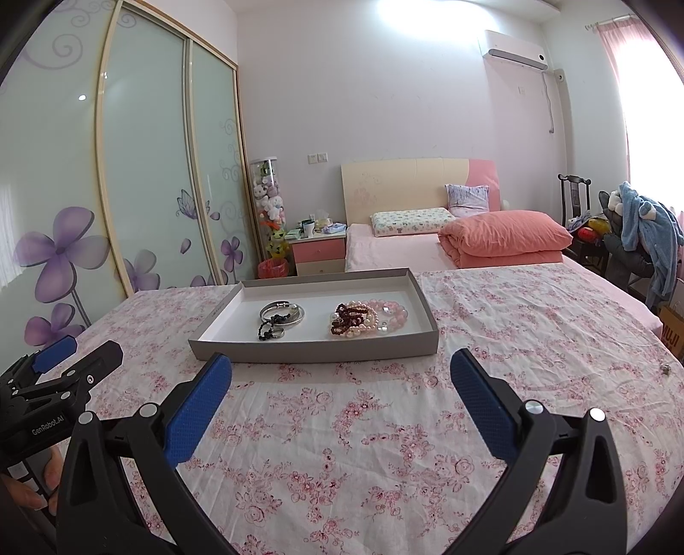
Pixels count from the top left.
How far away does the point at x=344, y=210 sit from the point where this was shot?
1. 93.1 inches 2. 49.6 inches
1.
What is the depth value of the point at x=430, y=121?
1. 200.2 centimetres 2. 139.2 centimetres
1.
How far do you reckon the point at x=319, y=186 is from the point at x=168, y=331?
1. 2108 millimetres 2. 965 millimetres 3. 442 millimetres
1.
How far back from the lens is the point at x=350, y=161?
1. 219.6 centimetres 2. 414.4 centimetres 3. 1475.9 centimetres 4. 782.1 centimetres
1.
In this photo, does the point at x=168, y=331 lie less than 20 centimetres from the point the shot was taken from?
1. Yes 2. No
2.
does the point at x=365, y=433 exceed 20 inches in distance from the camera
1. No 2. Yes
1.
